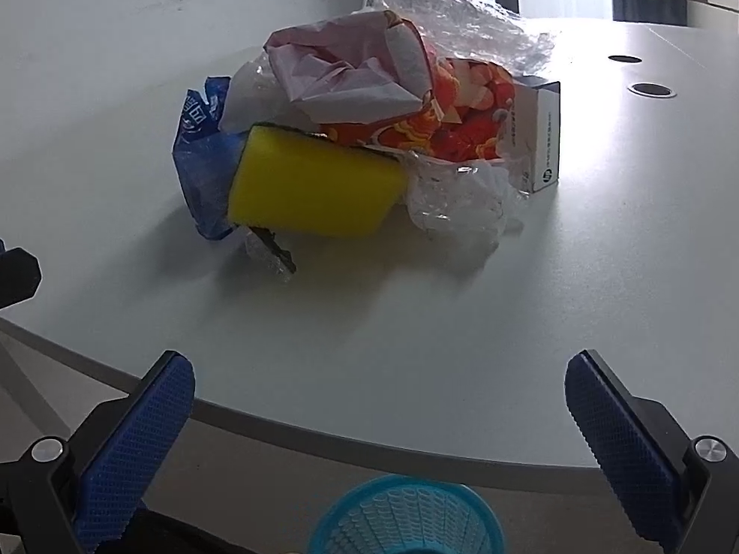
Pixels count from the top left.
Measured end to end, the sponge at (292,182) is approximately 9.1 centimetres.
